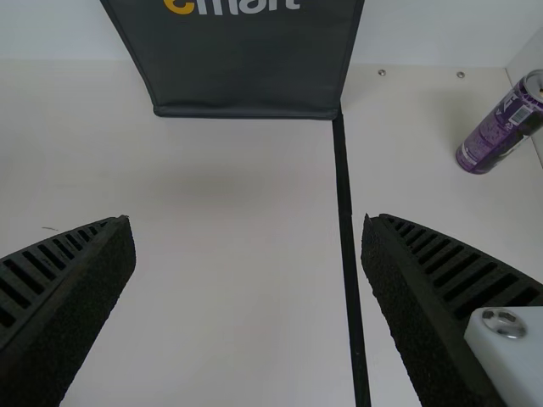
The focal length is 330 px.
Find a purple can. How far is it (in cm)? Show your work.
Location: (501, 127)
Endpoints: (492, 109), (524, 139)
Apparent size = sqrt((524 - 492)^2 + (139 - 109)^2) = 44 px
Physical size: about 5.4 cm
Depth = focal length * physical size / apparent size = 330 * 5.4 / 44 = 40.5 cm
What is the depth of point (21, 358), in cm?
6.2
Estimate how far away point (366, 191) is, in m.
0.489
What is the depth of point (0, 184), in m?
0.487
